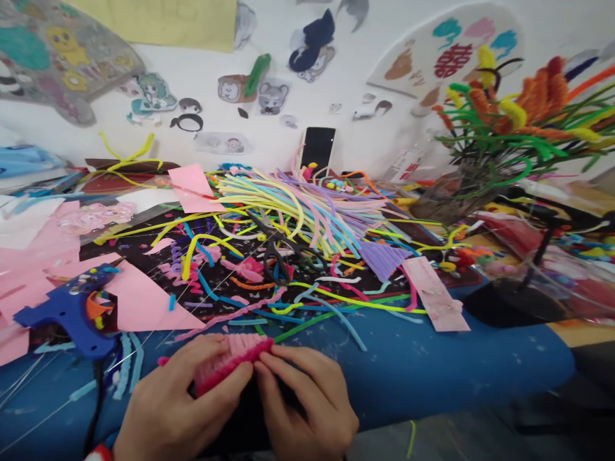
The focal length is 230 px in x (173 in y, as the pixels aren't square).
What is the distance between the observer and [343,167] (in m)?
0.73

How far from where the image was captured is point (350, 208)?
1.572ft

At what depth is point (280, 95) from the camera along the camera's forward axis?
0.48 meters

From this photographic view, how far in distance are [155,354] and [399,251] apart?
1.270ft

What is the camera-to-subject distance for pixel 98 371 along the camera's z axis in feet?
0.58

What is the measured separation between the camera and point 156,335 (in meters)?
0.23

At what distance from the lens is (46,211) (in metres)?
0.28

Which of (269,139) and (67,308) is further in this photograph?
(269,139)

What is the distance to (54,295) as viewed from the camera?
0.19 metres

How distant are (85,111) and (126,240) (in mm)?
374

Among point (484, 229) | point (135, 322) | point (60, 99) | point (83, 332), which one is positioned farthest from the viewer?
point (484, 229)

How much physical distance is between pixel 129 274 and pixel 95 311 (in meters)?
0.06

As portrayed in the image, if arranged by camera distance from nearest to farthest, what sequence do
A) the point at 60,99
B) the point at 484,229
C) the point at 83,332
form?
the point at 83,332
the point at 60,99
the point at 484,229

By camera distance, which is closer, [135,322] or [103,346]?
[103,346]

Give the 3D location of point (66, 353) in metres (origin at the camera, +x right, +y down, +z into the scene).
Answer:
(-0.242, 0.169, 0.184)

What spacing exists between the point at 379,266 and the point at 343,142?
18.06 inches

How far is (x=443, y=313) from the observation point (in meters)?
0.36

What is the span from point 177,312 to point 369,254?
0.30 metres

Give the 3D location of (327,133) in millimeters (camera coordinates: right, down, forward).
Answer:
(43, -319, 598)

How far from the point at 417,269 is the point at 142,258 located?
1.352 ft

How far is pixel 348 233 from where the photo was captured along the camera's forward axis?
1.350 feet

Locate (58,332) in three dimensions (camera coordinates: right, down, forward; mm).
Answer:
(-255, 143, 185)

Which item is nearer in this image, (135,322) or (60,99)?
(135,322)
